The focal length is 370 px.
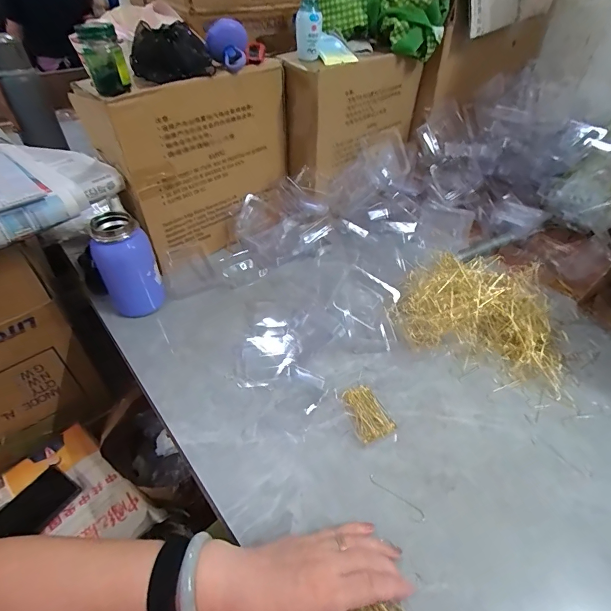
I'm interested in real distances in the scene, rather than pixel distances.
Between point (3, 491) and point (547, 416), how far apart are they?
849 mm

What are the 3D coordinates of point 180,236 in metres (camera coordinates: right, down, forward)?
(-0.206, -0.114, 0.619)

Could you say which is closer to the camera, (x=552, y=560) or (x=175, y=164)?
(x=552, y=560)

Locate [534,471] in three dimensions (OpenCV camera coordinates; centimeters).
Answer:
(25.0, 18.2, 40.8)

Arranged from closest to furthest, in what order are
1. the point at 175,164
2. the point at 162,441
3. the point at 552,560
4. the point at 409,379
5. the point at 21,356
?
the point at 552,560, the point at 409,379, the point at 175,164, the point at 21,356, the point at 162,441

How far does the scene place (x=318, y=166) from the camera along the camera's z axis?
653 millimetres

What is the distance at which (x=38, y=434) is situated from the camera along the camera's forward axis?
732 mm

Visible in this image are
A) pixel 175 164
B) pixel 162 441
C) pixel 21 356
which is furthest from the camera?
pixel 162 441

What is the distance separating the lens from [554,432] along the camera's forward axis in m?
0.44

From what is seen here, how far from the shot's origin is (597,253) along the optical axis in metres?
0.67

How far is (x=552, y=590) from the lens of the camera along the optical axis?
1.080 feet

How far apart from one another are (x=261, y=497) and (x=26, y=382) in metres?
0.52

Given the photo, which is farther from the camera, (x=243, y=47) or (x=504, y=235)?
(x=504, y=235)

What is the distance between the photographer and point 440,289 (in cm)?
52.1

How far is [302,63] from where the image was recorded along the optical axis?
606 millimetres

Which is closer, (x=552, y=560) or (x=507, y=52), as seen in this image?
(x=552, y=560)

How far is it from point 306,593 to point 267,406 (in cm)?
20.3

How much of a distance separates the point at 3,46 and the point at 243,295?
67.7 cm

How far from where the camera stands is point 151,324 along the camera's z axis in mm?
559

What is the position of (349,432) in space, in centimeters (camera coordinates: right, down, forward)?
(5.1, 14.8, 43.7)

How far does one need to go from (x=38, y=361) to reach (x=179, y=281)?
0.29 metres

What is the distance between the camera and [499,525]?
1.204ft

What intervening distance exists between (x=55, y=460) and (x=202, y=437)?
43.8cm
